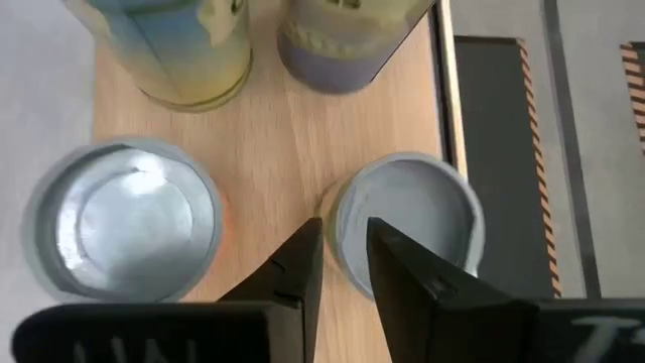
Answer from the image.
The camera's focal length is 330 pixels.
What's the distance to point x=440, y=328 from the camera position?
5.7 cm.

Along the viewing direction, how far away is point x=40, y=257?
10.9 cm.

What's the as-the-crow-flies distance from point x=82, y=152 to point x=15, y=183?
16.2 cm.

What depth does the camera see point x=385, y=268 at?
8.5 cm.

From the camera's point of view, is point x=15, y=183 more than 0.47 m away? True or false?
False.

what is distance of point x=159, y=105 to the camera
21.8 cm.

